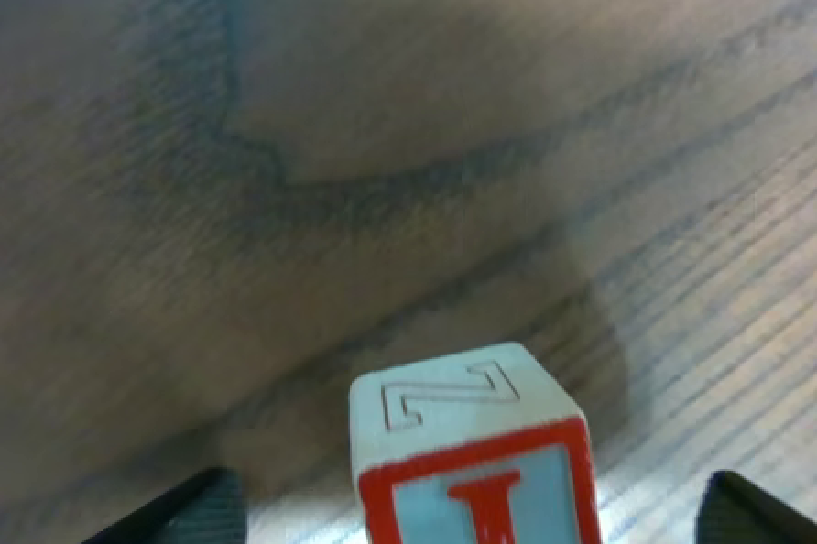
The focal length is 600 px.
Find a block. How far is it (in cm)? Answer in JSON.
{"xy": [471, 451], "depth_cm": 7.1}
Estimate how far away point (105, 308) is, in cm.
8.8
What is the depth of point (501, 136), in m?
0.10
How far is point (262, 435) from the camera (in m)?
0.10
